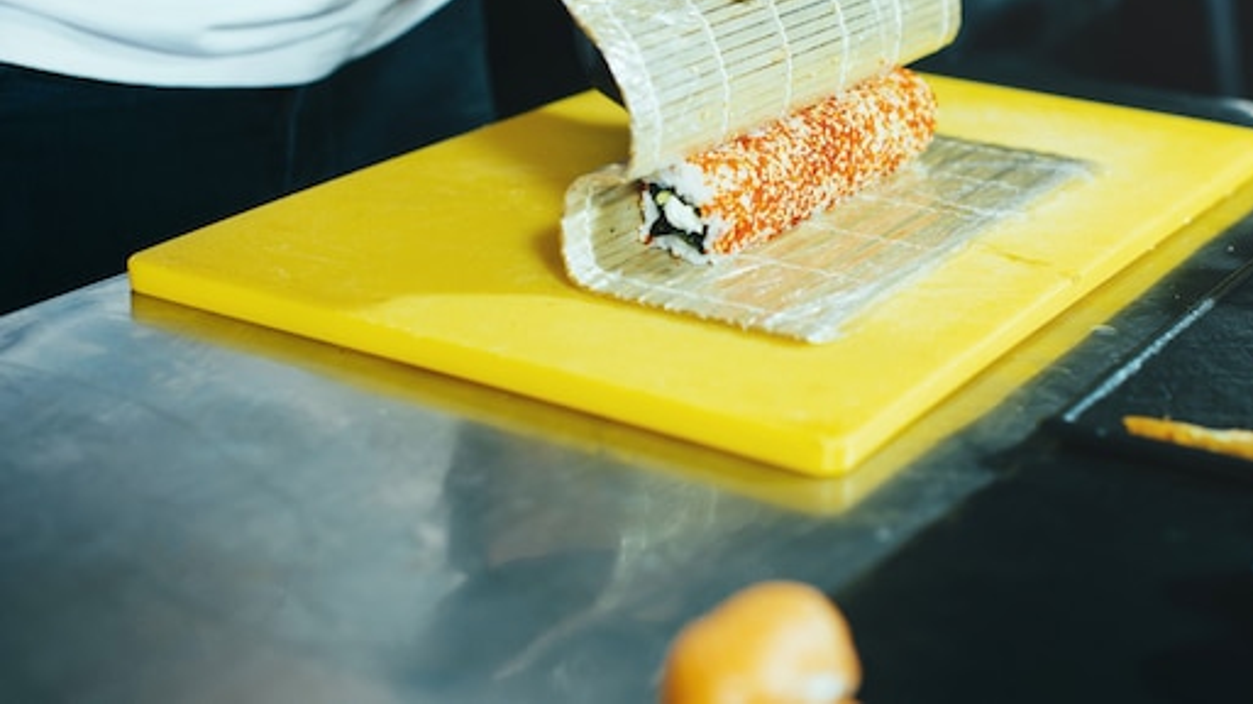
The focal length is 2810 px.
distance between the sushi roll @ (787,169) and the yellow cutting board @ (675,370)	0.2m
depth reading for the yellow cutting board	1.3m
